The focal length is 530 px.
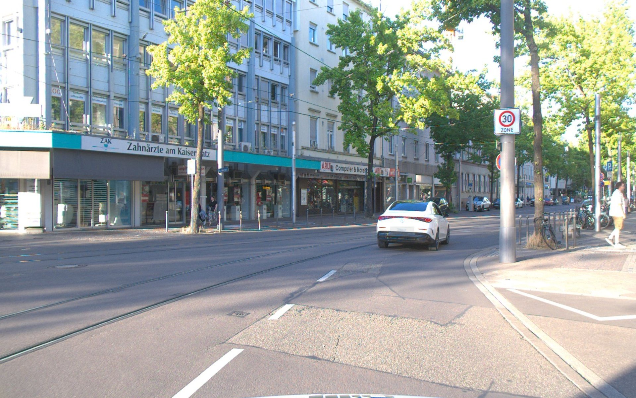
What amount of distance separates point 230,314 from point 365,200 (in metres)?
34.6

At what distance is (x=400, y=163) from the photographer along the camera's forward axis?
181ft

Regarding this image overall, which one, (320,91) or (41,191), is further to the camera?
(320,91)

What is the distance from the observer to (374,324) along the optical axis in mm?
6628

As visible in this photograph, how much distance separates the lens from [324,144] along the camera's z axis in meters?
42.7

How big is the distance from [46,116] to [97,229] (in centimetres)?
529

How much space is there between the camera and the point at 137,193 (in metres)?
27.1

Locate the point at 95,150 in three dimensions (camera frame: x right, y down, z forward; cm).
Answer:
(-954, -180, 2244)

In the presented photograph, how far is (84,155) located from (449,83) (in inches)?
992

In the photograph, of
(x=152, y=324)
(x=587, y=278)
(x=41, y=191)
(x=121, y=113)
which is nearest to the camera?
(x=152, y=324)

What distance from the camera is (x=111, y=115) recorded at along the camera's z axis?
26310mm

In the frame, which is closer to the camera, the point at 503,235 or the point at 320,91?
the point at 503,235

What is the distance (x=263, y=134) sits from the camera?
37.3 m

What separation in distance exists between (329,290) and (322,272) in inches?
81.1

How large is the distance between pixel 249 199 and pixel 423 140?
102 ft

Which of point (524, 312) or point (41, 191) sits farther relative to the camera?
point (41, 191)

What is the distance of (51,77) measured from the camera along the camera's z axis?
23.4m

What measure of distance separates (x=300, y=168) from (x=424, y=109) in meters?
9.65

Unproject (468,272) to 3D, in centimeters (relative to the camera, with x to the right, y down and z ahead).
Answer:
(311, 156, 1143)

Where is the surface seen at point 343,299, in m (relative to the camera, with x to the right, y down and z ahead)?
(0.31, 1.53, 8.22)

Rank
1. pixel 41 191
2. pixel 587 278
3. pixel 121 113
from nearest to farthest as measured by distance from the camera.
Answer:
pixel 587 278 → pixel 41 191 → pixel 121 113

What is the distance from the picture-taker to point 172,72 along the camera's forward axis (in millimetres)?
24353

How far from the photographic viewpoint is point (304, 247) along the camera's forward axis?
1654 centimetres
